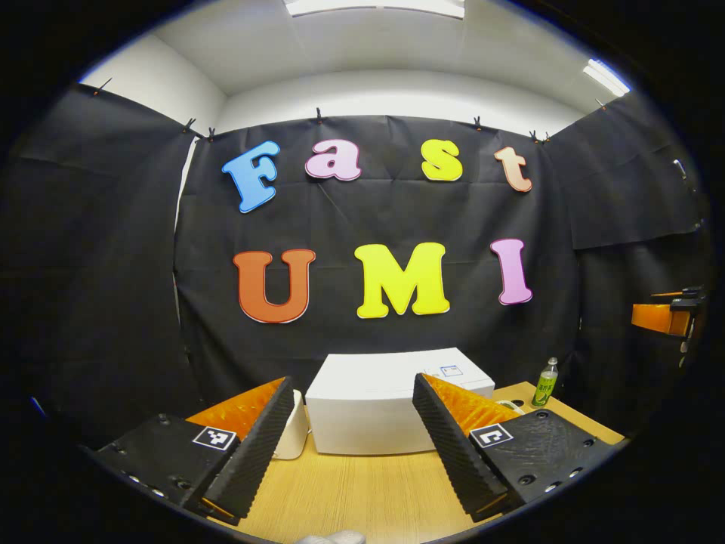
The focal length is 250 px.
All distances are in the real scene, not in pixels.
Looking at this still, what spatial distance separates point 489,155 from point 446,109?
367mm

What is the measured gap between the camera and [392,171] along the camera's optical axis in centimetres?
87.2

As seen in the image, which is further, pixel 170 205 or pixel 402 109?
pixel 402 109

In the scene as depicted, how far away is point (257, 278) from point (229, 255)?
0.15m

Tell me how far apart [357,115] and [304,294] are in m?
0.91

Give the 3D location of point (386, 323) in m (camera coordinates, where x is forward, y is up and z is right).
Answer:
(0.830, -0.207, 0.085)

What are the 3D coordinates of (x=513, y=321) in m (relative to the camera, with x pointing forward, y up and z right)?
(0.819, -0.223, 0.609)

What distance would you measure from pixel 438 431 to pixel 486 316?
2.855 feet

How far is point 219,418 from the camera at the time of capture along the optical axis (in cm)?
7.7

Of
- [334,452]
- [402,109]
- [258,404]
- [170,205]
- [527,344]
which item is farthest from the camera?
[402,109]

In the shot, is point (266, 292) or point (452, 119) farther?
point (452, 119)

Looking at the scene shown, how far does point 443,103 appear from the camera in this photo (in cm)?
91.9

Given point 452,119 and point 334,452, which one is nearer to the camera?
point 334,452

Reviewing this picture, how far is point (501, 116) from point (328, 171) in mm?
1083

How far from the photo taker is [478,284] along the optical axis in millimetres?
842

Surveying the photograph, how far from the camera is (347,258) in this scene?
33.14 inches

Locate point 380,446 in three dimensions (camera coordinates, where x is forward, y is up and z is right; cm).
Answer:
(40.3, -44.1, 4.3)

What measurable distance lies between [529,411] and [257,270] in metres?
1.06

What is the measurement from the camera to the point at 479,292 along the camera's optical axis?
838 millimetres

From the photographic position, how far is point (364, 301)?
0.83 meters

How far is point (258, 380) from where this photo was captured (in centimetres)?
75.5

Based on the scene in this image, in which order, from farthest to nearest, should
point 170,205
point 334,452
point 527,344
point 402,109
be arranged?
point 402,109
point 527,344
point 170,205
point 334,452

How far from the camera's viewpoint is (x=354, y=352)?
81.1 cm
